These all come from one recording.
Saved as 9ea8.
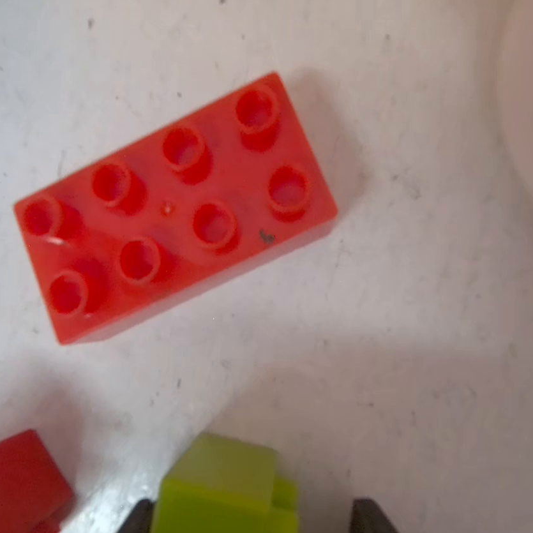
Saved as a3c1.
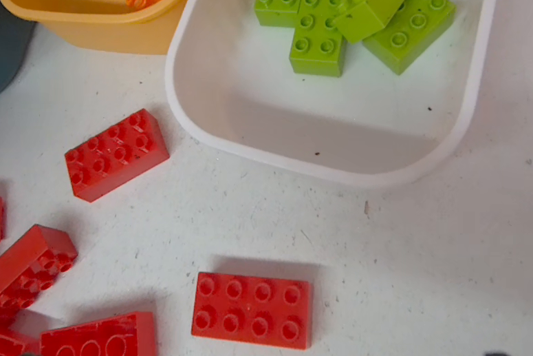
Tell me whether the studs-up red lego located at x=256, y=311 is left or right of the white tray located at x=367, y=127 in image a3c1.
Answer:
Left.
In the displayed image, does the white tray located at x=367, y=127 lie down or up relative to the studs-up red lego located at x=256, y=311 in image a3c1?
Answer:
Up.
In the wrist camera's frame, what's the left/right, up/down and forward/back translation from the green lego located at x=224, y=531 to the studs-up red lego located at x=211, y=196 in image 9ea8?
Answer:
Left 0.4 cm, then up 5.5 cm, then forward 1.7 cm.
